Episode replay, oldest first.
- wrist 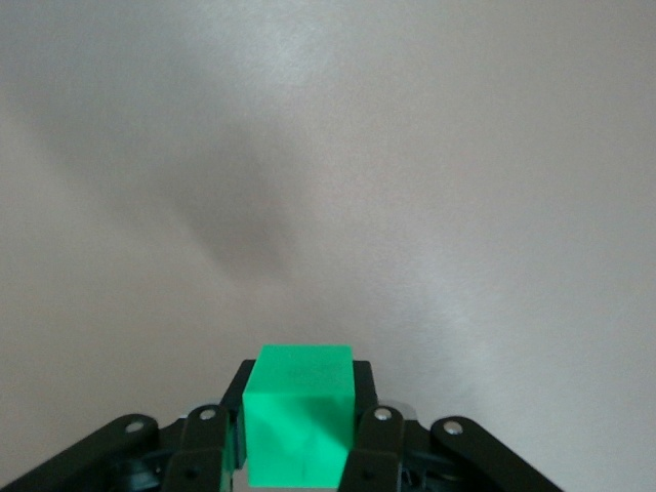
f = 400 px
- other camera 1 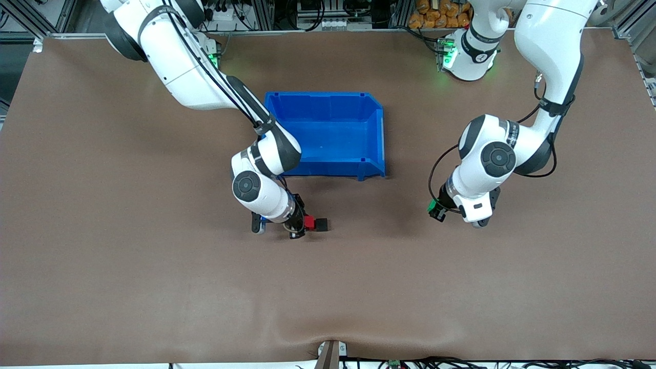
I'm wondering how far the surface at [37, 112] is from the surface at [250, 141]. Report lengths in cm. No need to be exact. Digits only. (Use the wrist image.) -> 12
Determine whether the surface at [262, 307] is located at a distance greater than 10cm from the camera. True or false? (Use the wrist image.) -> true
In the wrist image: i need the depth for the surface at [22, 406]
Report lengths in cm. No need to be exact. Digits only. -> 25
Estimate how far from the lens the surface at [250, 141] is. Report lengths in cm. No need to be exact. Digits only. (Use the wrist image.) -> 22
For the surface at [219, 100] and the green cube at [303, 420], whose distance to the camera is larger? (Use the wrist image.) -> surface at [219, 100]
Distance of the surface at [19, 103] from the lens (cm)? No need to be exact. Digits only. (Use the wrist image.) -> 22
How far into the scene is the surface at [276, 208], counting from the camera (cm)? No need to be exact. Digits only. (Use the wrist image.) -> 23
